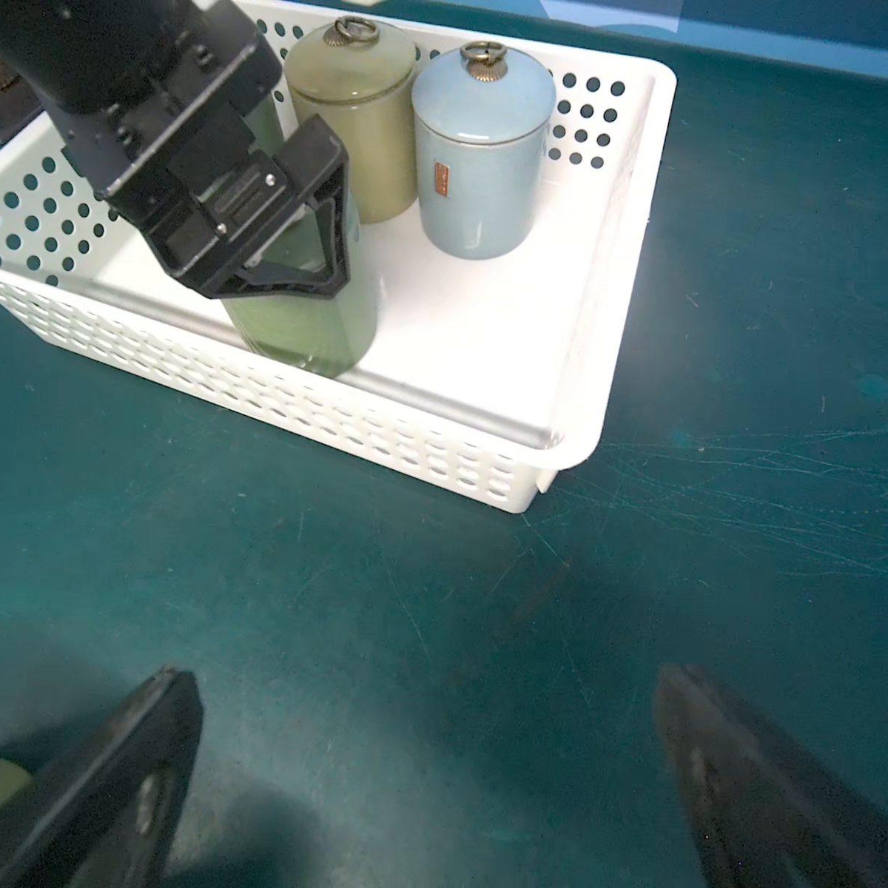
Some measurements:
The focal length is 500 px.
the blue canister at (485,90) lateral side relative to the gripper	Right.
the white perforated basket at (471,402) along-axis offset from the gripper tips	203 mm.
lateral correction for the white perforated basket	Right.
